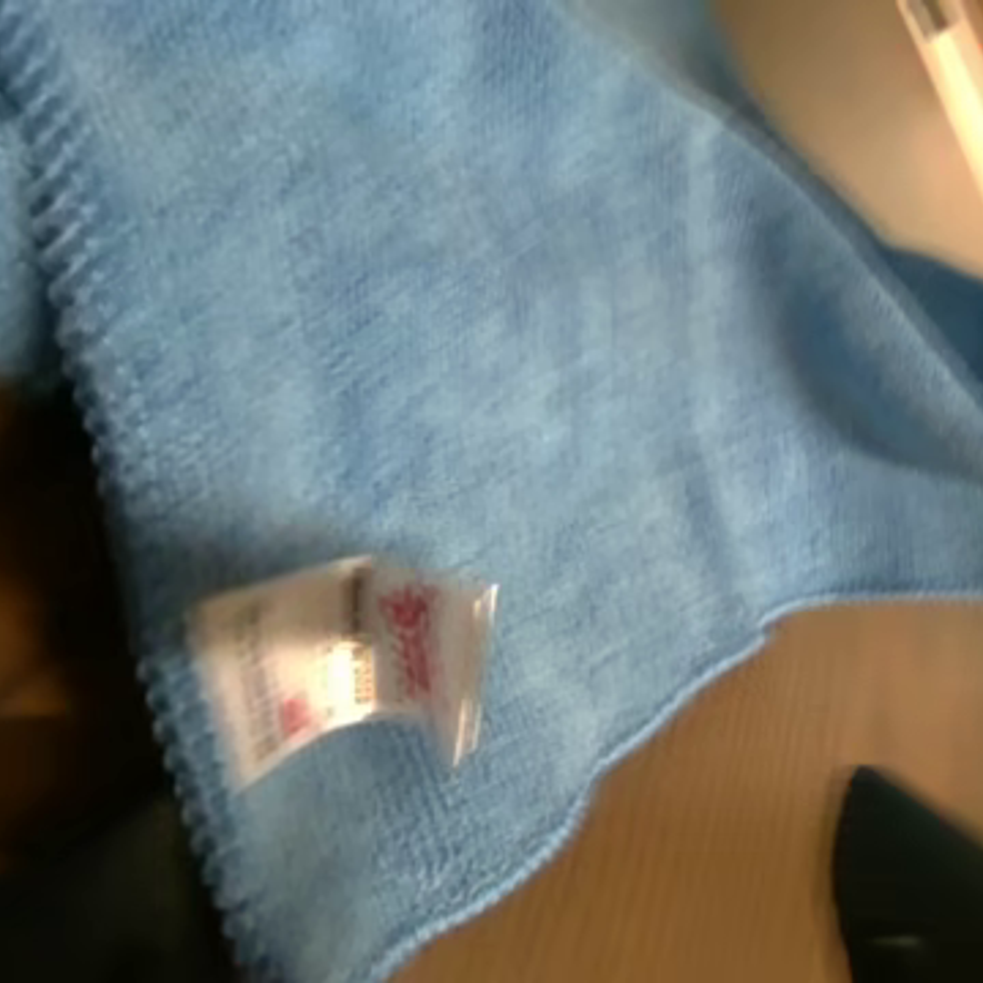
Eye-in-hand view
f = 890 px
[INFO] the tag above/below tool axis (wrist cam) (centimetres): 0.7 up
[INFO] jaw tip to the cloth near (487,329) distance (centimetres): 8.7
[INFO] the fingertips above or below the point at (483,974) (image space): above
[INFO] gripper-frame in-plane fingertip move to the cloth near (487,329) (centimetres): 0.3 to the left, 3.0 up
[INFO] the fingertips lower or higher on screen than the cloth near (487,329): lower
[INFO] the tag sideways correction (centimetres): 2.1 to the left
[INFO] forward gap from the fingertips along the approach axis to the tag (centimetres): 1.9
